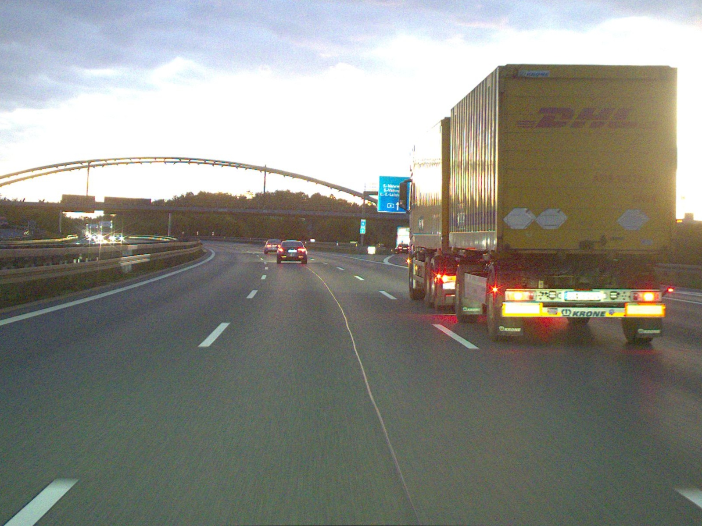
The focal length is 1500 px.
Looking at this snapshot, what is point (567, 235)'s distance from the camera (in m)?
20.1

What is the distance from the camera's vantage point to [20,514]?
26.7 feet

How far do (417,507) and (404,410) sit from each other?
4.67 meters

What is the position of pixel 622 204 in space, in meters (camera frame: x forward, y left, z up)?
(20.07, -3.62, 0.78)

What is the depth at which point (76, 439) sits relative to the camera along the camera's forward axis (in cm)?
1116

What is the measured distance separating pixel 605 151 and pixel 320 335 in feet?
17.7

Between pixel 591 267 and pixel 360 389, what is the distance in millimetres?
7503

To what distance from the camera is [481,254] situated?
86.9 ft

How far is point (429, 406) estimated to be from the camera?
44.0 ft

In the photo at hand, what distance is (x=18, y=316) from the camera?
26437mm

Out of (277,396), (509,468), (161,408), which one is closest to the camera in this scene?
(509,468)

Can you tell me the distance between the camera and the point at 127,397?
45.8 ft

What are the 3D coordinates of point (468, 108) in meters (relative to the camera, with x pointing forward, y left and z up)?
(28.80, -2.25, 2.95)

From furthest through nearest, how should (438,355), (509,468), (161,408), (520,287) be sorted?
(520,287), (438,355), (161,408), (509,468)

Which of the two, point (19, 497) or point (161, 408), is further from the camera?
point (161, 408)

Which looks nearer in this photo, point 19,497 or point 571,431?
point 19,497

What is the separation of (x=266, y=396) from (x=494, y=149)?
1002cm

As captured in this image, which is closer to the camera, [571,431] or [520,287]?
[571,431]

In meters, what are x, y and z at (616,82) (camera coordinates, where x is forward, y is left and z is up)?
(20.04, -3.54, 2.40)

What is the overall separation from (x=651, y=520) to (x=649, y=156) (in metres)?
12.6

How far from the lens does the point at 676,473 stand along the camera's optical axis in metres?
9.72

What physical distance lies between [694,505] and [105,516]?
3284 mm

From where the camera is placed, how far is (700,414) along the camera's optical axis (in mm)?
12891
